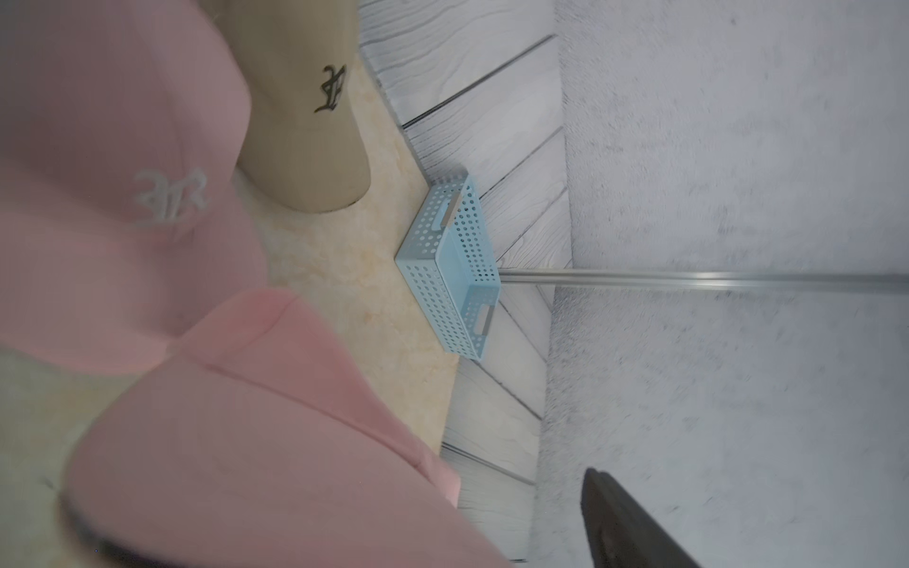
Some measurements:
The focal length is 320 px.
Operator: Distance between end-effector fingertips and the cap at (162,72)?
A: 10.6 cm B: 44.0 cm C: 21.6 cm D: 89.9 cm
Robot: C: 21.6 cm
Operator: For alignment with the blue basket at (433,253), what lateral step should the arm take?
A: 4.5 cm to the left B: 4.5 cm to the right
Robot: A: 4.5 cm to the left
Operator: Ignoring left-right and up-down, how far ahead of the fingers along the approach axis is the blue basket at (433,253)?
A: 38.1 cm B: 21.5 cm
Robot: A: 38.1 cm
